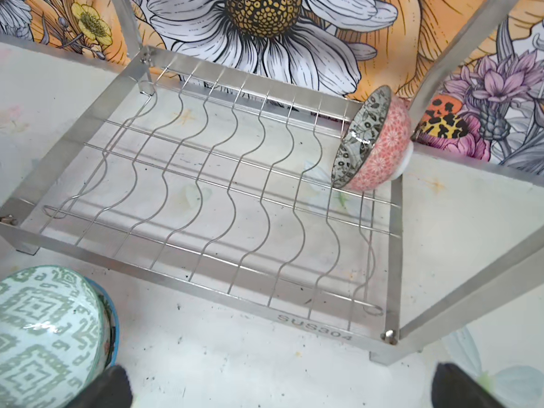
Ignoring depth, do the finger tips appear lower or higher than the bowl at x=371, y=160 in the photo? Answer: lower
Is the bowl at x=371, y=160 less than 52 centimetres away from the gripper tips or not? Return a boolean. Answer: true
